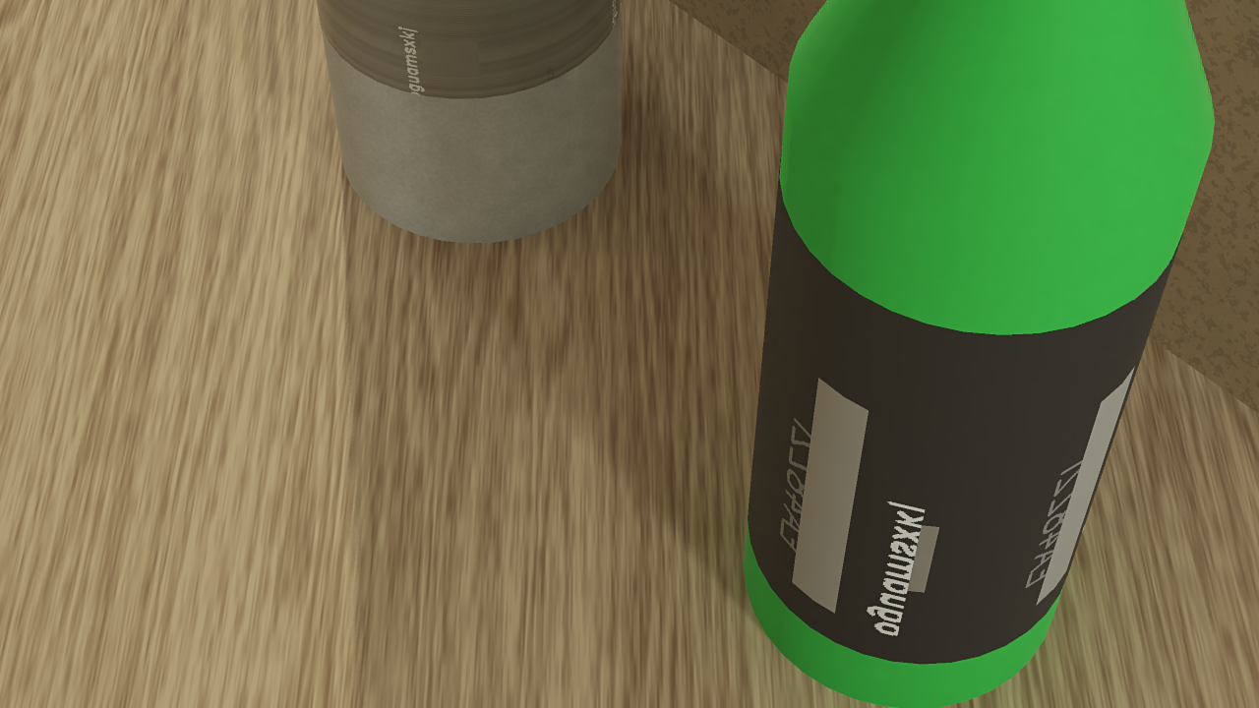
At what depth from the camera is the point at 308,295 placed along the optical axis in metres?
0.376

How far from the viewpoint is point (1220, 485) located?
347 millimetres

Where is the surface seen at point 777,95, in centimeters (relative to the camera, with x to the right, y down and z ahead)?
(3.3, -5.7, 41.3)

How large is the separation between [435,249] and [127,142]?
0.075 metres

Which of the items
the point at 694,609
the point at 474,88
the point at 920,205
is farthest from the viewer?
the point at 474,88

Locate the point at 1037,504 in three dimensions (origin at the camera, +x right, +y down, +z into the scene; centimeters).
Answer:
(6.0, 2.2, 27.5)

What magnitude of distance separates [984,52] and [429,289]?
179mm

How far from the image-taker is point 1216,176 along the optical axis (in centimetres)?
33.3

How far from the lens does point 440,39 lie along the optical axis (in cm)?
34.3

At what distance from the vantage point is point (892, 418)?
0.260 meters

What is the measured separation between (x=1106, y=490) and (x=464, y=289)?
0.428 ft

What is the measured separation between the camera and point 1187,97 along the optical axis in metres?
0.232

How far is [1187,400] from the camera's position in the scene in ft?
1.180

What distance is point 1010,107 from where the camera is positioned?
0.221 meters

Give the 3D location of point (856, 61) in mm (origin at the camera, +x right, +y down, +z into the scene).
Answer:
(28, -36, 232)

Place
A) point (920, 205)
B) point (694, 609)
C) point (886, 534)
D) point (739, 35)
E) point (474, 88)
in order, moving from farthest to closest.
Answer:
point (739, 35), point (474, 88), point (694, 609), point (886, 534), point (920, 205)

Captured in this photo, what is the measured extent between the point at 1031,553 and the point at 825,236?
7.1 centimetres

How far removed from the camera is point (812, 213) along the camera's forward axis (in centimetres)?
24.6

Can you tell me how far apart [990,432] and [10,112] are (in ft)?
0.810

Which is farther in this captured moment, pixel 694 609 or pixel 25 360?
pixel 25 360

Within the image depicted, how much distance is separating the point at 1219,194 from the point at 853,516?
0.104 meters

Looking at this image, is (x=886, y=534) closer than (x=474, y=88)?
Yes

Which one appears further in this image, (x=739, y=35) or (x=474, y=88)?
(x=739, y=35)
